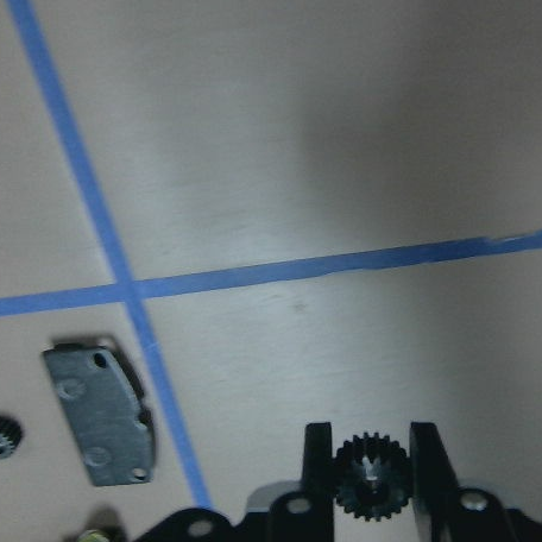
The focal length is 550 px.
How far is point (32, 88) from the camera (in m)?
0.24
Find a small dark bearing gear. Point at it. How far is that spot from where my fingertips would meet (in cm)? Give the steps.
Where the fingertips would meet: pixel (370, 456), depth ≈ 16.0 cm
Small dark bearing gear: pixel (373, 467), depth ≈ 14.2 cm
Ahead = object depth - fingertip depth = 14.2 - 16.0 = -1.8 cm
Right of the fingertips ≈ -0.1 cm
Down from the fingertips ≈ -0.4 cm
Straight-line distance = √(ahead² + right² + down²) = √((-1.8)² + (-0.1)² + (-0.4)²) = 1.8 cm
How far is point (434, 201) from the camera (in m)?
0.25
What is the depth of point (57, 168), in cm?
25.0
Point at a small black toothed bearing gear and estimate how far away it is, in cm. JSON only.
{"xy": [0, 435], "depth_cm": 29.7}
